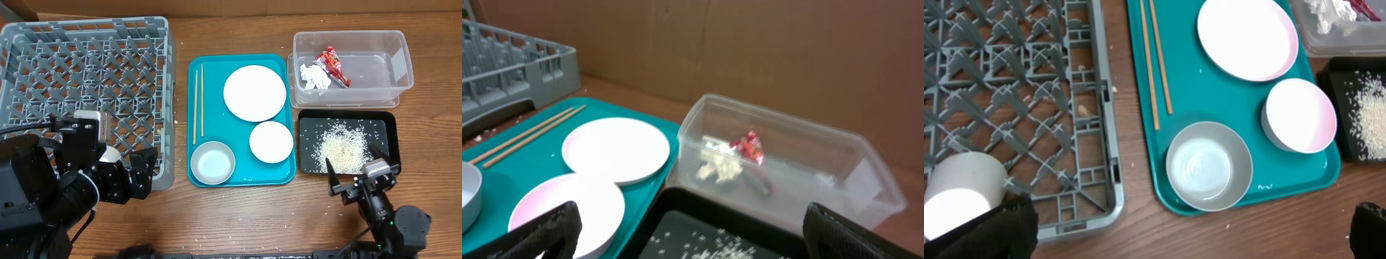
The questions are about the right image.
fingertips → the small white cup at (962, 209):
0.308 metres
